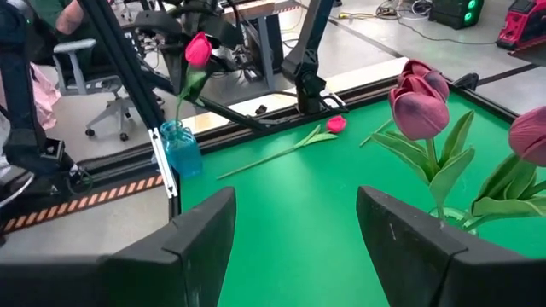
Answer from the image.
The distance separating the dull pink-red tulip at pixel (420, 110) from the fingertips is 0.115m.
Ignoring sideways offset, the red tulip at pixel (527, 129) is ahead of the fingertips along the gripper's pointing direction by 0.044m.
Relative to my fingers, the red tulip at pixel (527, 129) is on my right.
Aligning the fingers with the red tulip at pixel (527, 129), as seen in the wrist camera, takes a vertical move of 0.015m up.
